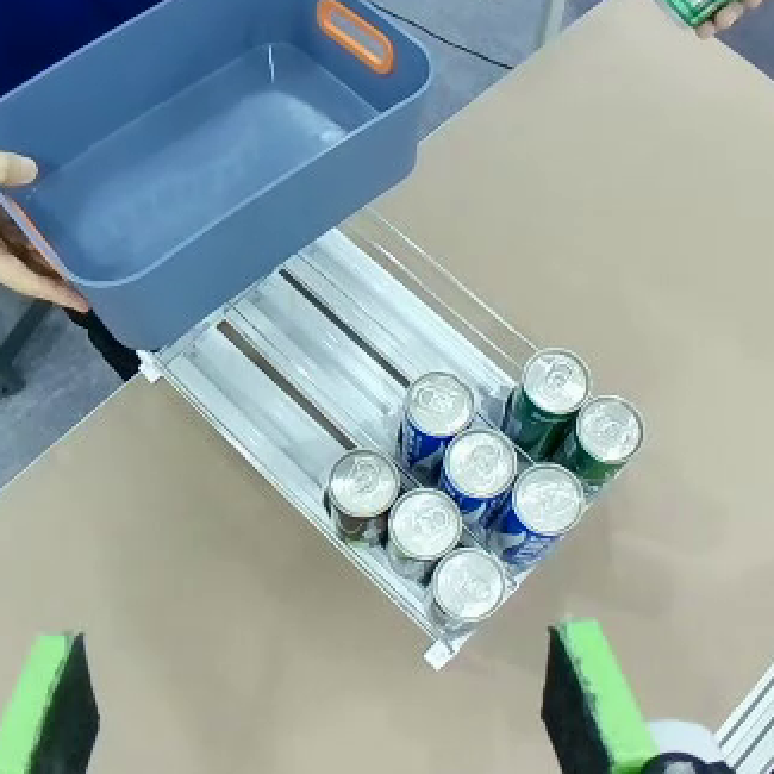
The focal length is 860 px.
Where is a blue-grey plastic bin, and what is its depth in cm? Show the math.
Position in the image: (206, 153)
Edges: (43, 251), (376, 13)
Size in the image = √((376 - 43)² + (251 - 13)²) = 409 px
Real size ≈ 29.5 cm
Distance from the camera = focal length × real size / size in the image = 860 × 29.5 / 409 = 62.0 cm
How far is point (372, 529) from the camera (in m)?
0.644
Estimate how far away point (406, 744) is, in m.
0.654
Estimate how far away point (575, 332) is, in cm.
77.8
